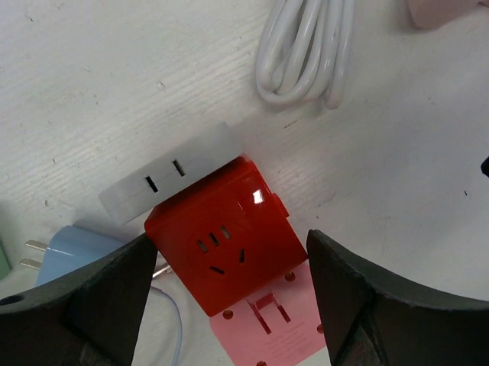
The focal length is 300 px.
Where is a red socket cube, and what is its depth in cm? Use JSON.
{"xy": [221, 244], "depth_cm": 13.8}
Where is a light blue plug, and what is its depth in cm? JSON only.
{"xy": [72, 244], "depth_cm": 16.5}
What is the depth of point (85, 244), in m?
0.169
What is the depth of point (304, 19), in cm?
14.5
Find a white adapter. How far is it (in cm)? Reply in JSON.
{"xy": [172, 171], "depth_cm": 11.7}
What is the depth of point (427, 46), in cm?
19.0
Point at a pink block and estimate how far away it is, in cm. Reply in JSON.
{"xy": [267, 328], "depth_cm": 16.3}
